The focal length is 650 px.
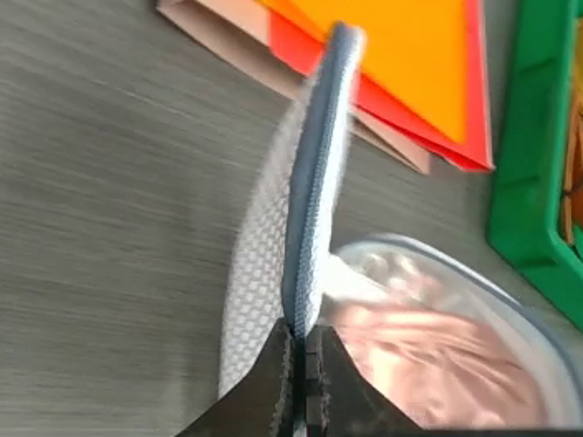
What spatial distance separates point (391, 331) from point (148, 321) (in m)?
0.12

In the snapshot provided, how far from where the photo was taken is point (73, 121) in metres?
0.29

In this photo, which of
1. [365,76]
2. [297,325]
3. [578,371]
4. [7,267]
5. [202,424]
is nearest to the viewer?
[202,424]

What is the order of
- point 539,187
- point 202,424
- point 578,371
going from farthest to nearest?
point 578,371, point 539,187, point 202,424

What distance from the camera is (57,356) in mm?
266

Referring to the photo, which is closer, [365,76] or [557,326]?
[365,76]

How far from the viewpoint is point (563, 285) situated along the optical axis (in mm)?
535

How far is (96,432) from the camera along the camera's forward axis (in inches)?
10.66

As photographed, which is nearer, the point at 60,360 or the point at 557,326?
the point at 60,360

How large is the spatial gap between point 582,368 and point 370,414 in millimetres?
600

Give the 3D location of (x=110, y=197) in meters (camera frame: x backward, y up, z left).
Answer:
(-0.298, 0.009, 0.081)

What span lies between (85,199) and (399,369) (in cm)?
17.4

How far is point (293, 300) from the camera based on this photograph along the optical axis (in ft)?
0.45

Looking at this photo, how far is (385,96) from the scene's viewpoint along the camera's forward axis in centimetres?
41.5

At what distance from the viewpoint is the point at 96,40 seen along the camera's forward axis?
0.31 metres

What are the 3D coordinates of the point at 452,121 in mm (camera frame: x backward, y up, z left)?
(-473, 70, -118)

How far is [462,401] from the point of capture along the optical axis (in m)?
0.34

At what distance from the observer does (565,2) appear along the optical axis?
578 millimetres

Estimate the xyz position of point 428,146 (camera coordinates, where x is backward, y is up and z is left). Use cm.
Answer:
(-46.6, 5.1, -9.8)

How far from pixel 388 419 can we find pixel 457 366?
269mm

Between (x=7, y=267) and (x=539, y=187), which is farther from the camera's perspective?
(x=539, y=187)

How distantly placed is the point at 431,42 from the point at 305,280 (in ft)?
1.21
